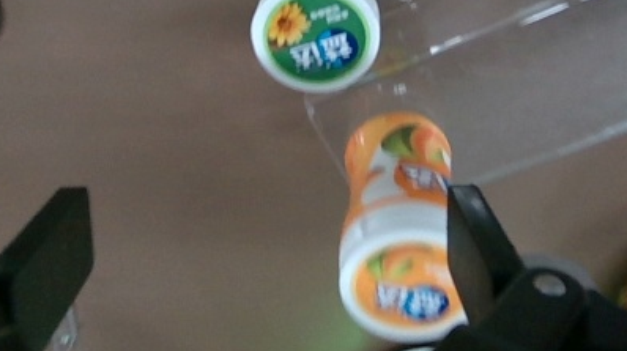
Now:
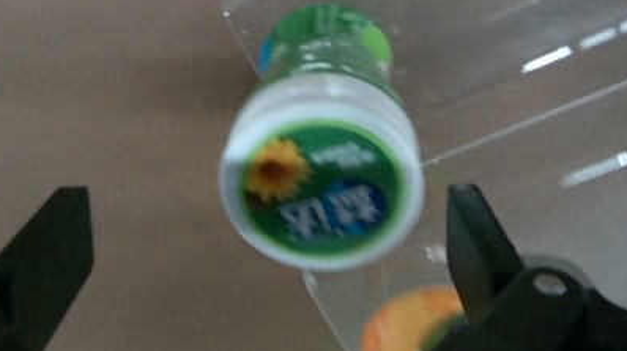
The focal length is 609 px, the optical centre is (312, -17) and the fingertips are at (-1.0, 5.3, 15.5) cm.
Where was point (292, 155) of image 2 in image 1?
[297, 13]
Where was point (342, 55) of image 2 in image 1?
out of view
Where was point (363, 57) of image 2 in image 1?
out of view
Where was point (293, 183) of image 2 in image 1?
[298, 32]
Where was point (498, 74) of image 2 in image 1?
out of view
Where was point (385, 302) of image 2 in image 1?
[363, 123]
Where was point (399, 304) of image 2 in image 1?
[371, 122]
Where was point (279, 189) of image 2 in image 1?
[289, 36]
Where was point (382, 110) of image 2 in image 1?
out of view
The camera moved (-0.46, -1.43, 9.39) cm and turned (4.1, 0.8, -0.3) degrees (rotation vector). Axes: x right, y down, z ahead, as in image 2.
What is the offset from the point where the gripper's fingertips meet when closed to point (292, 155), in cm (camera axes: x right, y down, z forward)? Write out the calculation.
Same point in image 1: (297, 13)
Lens distortion: small
With the camera's turn undone = (297, 13) rotated by (-4.1, -0.8, 0.3) degrees = (288, 57)
Shift in y = 57 − 155 = -98 px
Pixels from centre = 57 − (-17) = 74 px
Depth = (focal length × move down − pixels from centre × move ahead) ÷ shift = (609 × (-1.43) − 74 × 9.39) ÷ (-98) = (-870.87 − 694.86) ÷ (-98) = -1565.73 ÷ (-98) = 16.0 cm
Right of the camera = (x − centre x) × depth ÷ focal length = (292 − 312) × 16.0 ÷ 609 = -0.5 cm
Down from the camera = (y − centre y) × depth ÷ focal length = (155 − (-17)) × 16.0 ÷ 609 = 4.5 cm
From the fingertips = (right, down, depth) − fingertips = (-0.5, 4.5, 16.0) − (-1.0, 5.3, 15.5) = (0.5, -0.8, 0.5) cm
If I closed now, would that point be between the fingertips? maybe
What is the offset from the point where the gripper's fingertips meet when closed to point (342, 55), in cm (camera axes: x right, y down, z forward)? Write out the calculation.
Same point in image 1: out of view, so can't triangulate
Estimated depth ≈ 18.7 cm
Right of the camera = (x − centre x) × depth ÷ focal length = (342 − 312) × 18.7 ÷ 609 = 0.9 cm
Down from the camera = (y − centre y) × depth ÷ focal length = (55 − (-17)) × 18.7 ÷ 609 = 2.2 cm
From the fingertips = (right, down, depth) − fingertips = (0.9, 2.2, 18.7) − (-1.0, 5.3, 15.5) = (1.9, -3.1, 3.2) cm
If I closed now, would that point be between the fingertips? no
